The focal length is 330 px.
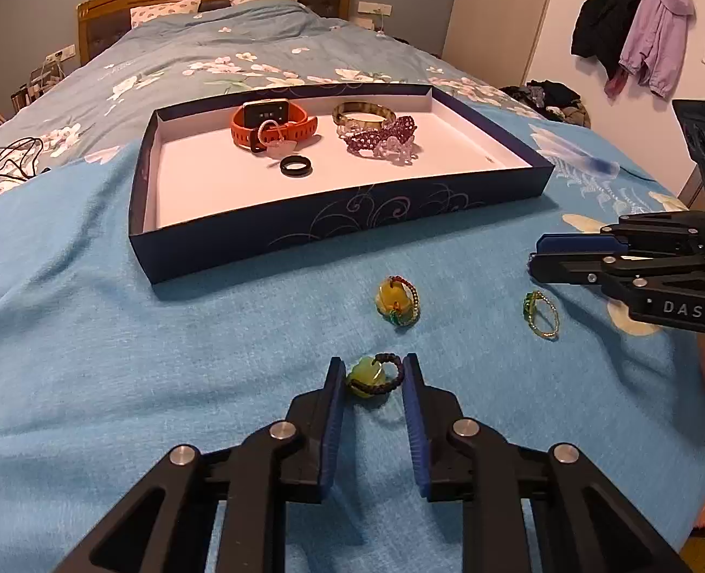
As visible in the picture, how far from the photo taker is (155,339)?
130 millimetres

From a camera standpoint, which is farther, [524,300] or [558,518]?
[524,300]

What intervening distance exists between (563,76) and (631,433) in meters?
2.008

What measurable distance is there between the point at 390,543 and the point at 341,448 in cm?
4.0

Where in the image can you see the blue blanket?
(70, 365)

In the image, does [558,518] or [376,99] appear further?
[376,99]

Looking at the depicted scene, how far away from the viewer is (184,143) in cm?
24.3

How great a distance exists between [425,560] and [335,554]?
31mm

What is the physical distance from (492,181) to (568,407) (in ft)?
0.494

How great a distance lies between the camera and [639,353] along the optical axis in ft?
0.487

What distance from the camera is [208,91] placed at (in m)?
0.441

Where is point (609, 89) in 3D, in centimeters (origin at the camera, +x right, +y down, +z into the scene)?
(125.1, -97.4, 105.6)

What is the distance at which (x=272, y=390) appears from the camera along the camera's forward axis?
12.4 centimetres

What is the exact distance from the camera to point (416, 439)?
0.082m

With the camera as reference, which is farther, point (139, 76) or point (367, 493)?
point (139, 76)

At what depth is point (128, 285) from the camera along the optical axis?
14.4 cm

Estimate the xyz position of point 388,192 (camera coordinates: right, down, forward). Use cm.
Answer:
(1.9, -5.0, 17.4)

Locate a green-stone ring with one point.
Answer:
(372, 376)

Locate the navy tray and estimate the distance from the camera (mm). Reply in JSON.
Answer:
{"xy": [314, 226], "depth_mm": 171}

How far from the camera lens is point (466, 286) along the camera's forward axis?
0.170m
